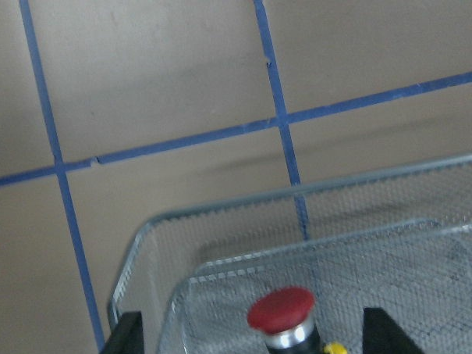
the red cap at x=285, y=308 lateral displacement from the jaws - 25mm right
jaw tips to the red cap at x=285, y=308 forward along the gripper's pointing direction - 55mm
